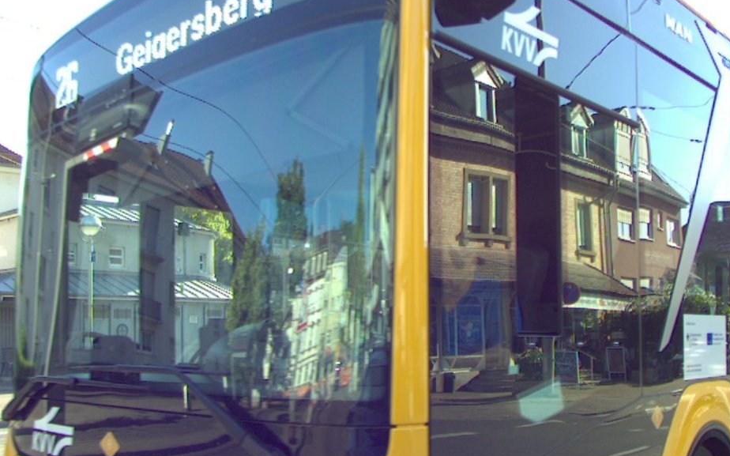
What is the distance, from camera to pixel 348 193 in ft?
18.2

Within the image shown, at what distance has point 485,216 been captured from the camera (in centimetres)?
371

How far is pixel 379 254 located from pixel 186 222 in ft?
8.34

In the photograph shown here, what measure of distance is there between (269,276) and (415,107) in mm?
1384

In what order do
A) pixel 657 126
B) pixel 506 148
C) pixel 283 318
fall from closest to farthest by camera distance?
pixel 283 318 < pixel 506 148 < pixel 657 126

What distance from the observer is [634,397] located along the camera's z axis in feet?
11.1

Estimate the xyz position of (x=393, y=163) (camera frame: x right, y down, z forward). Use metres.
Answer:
(0.08, -0.18, 2.40)

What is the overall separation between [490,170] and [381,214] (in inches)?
68.2

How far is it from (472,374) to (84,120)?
76.0 inches

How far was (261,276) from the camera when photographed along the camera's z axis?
3.47 m

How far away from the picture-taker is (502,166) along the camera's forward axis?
4.06 meters

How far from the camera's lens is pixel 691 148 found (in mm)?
4686

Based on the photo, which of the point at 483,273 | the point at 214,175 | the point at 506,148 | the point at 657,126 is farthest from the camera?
the point at 657,126

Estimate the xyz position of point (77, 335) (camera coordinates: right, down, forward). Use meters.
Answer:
(-1.55, 0.55, 4.07)

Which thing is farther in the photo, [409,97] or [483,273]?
[483,273]

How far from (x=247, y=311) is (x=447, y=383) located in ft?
3.19

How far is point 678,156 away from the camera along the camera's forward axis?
478 cm

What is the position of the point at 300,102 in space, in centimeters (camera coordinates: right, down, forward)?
(-23, -41, 272)

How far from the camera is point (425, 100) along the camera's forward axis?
232 cm

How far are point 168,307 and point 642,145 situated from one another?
2.75m

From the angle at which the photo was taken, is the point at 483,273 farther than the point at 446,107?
Yes

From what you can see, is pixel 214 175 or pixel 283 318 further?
pixel 214 175

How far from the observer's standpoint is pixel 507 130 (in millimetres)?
3953
